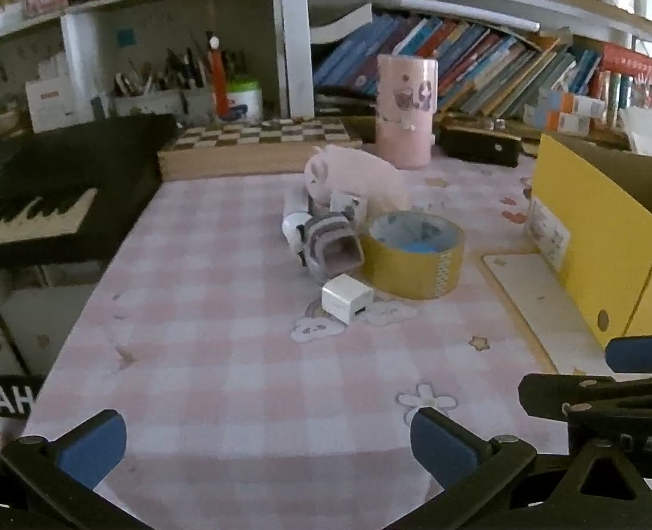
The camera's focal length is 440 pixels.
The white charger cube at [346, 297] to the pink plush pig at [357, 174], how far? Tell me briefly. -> Close to 5.7 inches.
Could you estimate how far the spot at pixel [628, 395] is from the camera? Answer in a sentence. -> It's about 4.4 inches away.
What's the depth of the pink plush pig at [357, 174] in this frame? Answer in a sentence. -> It's roughly 16.6 inches from the lens.
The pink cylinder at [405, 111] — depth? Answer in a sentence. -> I'd say 23.5 inches.
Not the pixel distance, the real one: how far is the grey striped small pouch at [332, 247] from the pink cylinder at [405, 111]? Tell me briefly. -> approx 13.4 inches
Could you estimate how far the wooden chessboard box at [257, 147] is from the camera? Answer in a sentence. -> That's 23.3 inches.
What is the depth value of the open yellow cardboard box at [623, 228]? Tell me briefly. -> Around 11.2 inches.
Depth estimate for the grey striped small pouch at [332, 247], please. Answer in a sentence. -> That's 13.7 inches.
